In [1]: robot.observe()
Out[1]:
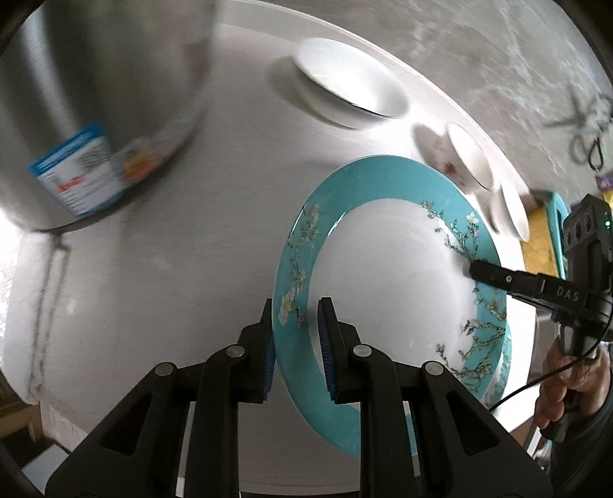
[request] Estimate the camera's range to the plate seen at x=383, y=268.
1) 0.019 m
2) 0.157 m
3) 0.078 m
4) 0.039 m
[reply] 2
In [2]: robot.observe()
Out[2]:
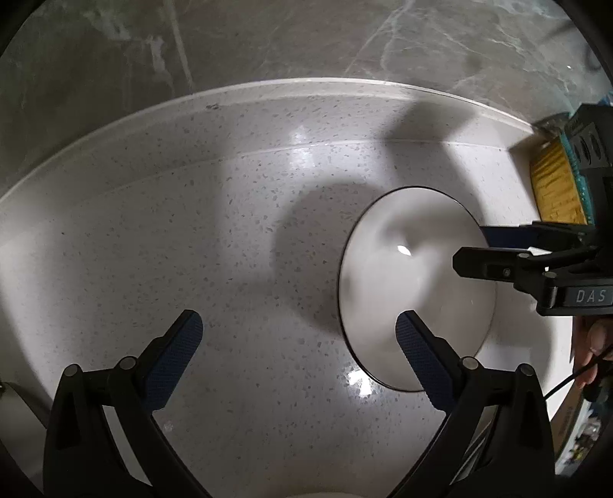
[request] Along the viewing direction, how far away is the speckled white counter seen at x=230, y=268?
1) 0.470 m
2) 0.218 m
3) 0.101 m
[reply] 2
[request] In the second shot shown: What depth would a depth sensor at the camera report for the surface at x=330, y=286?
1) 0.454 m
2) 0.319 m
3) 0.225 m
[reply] 3
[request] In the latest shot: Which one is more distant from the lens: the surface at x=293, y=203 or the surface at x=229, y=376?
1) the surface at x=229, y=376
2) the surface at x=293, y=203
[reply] 2
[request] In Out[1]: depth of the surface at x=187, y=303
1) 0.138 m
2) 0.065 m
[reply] 1
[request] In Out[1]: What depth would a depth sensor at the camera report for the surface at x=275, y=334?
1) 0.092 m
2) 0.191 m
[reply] 1
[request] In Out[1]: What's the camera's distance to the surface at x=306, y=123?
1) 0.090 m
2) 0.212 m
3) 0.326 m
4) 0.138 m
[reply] 2
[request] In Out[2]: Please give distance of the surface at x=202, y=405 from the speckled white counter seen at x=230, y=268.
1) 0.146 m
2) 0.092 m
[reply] 1
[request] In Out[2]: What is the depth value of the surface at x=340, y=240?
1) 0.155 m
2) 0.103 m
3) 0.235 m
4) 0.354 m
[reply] 3
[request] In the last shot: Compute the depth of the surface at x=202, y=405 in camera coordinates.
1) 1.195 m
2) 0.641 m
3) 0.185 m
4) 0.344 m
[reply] 3
